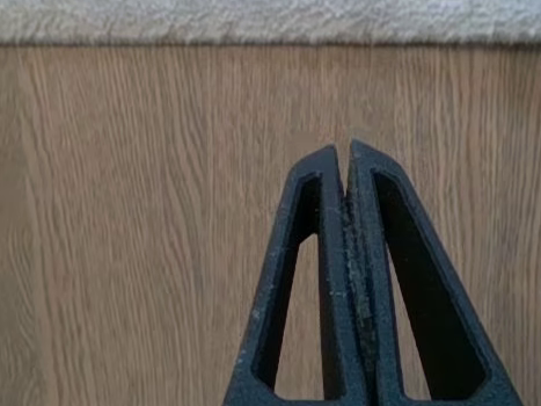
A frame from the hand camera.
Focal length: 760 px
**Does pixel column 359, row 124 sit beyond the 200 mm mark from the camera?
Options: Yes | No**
Yes

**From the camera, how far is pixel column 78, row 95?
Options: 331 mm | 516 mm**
516 mm

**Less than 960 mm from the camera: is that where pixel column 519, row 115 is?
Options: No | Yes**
Yes

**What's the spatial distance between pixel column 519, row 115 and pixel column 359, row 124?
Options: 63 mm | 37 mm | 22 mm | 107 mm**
107 mm

